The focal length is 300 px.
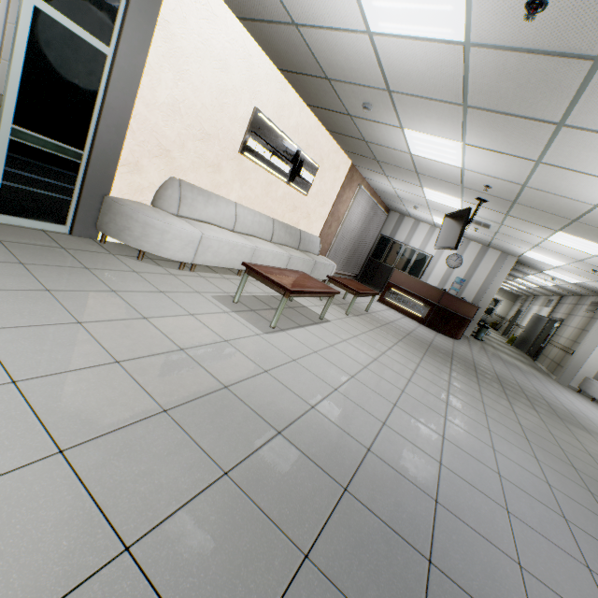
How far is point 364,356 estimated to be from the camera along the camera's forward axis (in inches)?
160

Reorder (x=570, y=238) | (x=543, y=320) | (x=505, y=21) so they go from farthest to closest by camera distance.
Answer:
1. (x=543, y=320)
2. (x=570, y=238)
3. (x=505, y=21)

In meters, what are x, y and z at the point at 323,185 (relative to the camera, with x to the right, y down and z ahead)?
(0.63, -2.90, 7.63)

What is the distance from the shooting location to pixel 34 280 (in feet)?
7.69

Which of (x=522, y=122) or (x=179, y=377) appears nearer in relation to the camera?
(x=179, y=377)

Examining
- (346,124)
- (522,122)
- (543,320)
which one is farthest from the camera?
(543,320)

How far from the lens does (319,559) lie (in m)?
1.28

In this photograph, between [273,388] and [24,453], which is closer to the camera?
[24,453]

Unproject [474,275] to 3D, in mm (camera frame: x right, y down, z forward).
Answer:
(6638, -903, 11328)

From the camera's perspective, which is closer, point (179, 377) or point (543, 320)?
point (179, 377)

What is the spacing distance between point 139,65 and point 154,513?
4.23 metres

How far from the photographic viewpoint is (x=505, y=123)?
3.58 meters

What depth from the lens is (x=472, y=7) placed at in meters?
2.35

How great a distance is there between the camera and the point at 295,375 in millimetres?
2729

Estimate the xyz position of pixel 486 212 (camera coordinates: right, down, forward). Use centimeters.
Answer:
(452, -208, 721)

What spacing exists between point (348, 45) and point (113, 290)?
3.72m

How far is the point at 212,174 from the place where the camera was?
15.8 ft

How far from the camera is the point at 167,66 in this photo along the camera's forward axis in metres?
3.58

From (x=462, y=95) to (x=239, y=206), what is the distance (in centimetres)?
358

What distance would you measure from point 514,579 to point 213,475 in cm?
173

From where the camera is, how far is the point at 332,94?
4.83m

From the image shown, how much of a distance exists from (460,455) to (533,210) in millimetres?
5399

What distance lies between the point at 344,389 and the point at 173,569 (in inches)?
80.4
